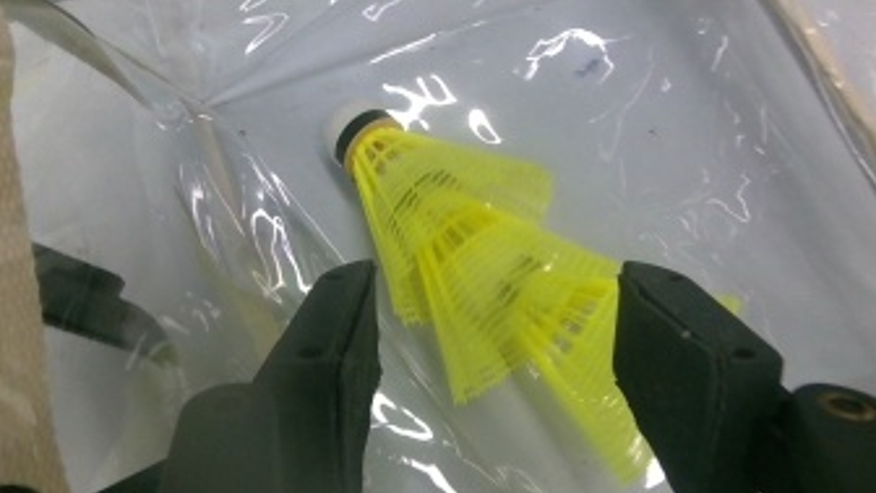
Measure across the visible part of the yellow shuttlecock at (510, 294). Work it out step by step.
Real span ~ 14.8 cm
Edge pixels: (398, 125), (633, 479)
Span in the image = sqrt((633 - 398)**2 + (479 - 125)**2) = 425 px
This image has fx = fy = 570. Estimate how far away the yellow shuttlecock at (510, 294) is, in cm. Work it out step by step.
Distance = focal length * real span / span in the image = 570 * 14.8 / 425 = 19.8 cm
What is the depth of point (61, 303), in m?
0.115
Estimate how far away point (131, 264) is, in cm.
21.3
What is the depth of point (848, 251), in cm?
21.4
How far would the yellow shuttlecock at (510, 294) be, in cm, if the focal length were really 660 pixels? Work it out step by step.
Distance = focal length * real span / span in the image = 660 * 14.8 / 425 = 23.0 cm
